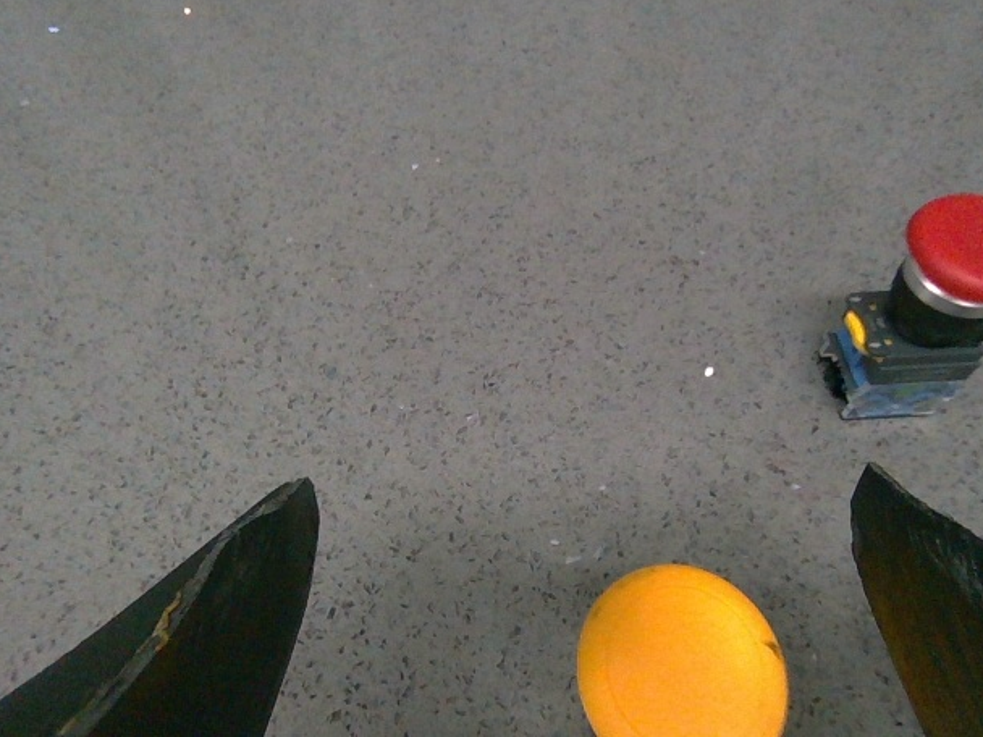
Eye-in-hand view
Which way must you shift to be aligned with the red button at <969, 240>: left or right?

right

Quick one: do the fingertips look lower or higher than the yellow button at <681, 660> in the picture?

higher

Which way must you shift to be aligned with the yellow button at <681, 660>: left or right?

right

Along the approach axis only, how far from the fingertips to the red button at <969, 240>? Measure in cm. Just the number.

8.7

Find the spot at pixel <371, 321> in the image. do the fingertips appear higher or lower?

lower

